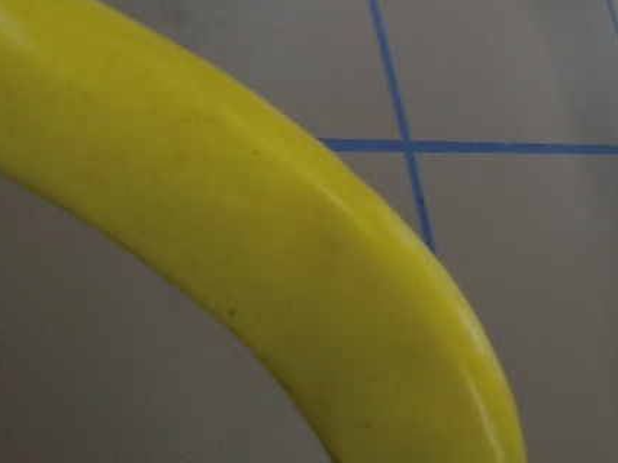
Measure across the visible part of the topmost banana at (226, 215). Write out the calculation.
Real size ≈ 3.2 cm
Edge pixels: (171, 279), (301, 130)
Size in pixels = √((301 − 171)² + (279 − 130)²) = 198 px
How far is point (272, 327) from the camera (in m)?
0.11
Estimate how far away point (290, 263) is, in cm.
10.5
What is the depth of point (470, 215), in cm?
56.8
